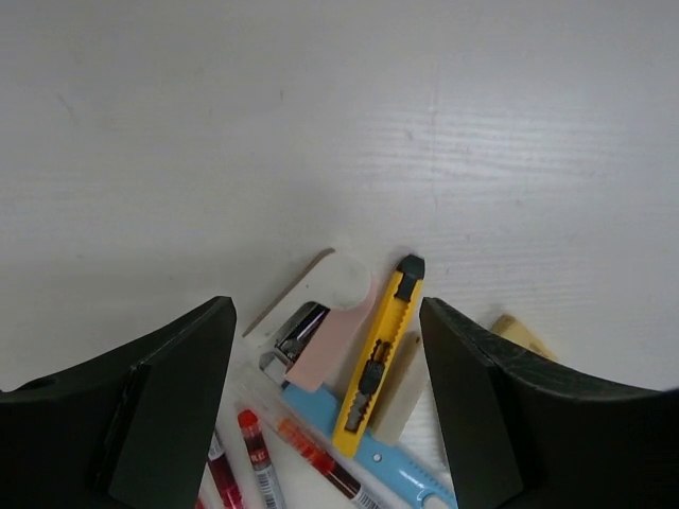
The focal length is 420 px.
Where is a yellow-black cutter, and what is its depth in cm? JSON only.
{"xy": [377, 355], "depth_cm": 20.9}
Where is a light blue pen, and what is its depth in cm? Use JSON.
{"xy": [366, 452], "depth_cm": 21.3}
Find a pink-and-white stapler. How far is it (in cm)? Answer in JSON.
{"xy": [317, 313], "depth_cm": 19.8}
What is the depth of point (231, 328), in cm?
14.7
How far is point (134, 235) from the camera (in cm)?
20.7
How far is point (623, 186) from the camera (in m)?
0.220
